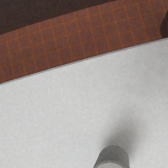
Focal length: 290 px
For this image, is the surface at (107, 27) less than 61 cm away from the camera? No
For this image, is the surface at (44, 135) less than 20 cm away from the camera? No
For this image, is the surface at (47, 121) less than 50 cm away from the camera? Yes
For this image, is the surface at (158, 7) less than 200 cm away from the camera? Yes
